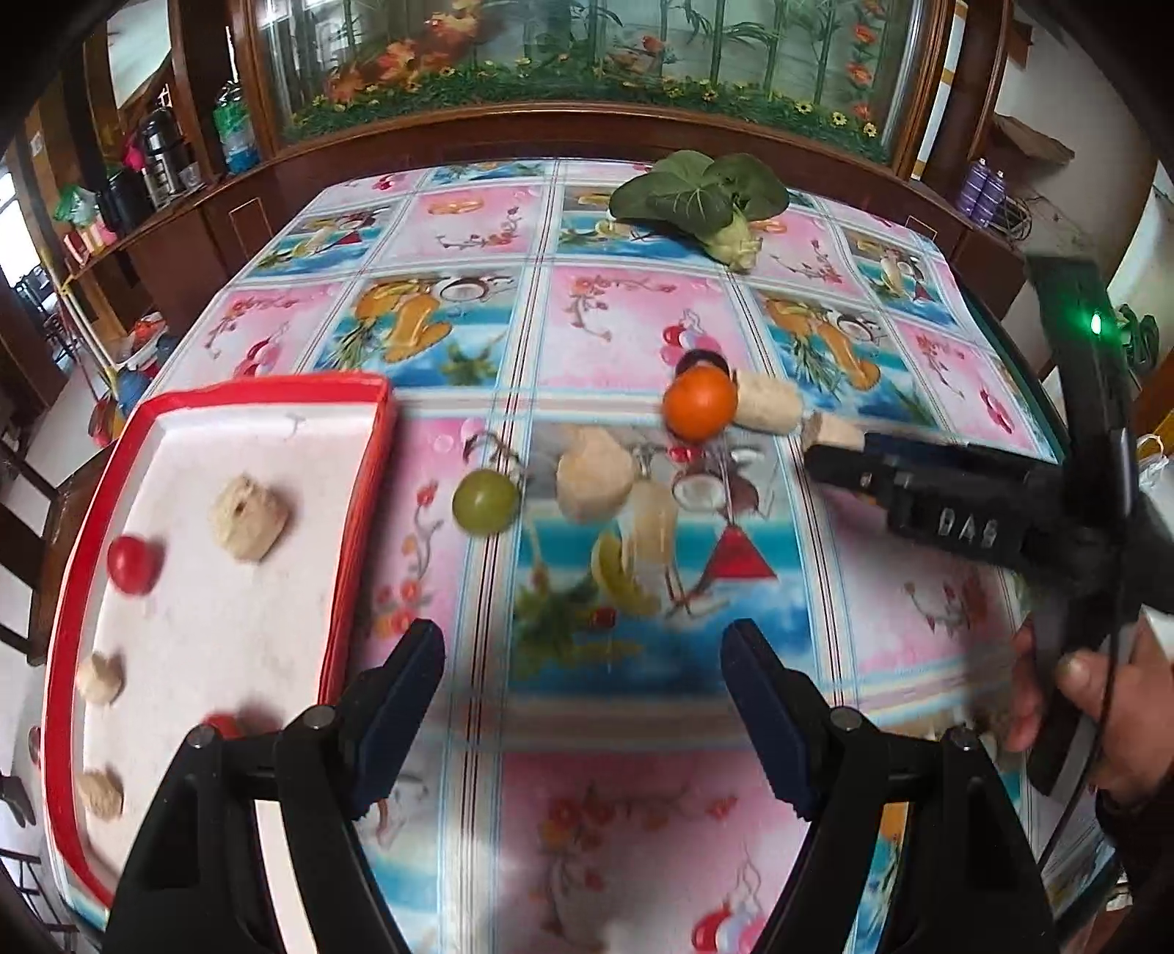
Please check if the green fruit seen at (486, 501)'s width goes beyond 0.5 in.
Answer: Yes
Checking: how far is the red-rimmed white tray seen at (226, 634) from my camera right now in inches? Leave out the unit.
Answer: 5.8
How far does the camera sit from the green fruit seen at (486, 501) in inches? Leave out the unit.
Answer: 6.6
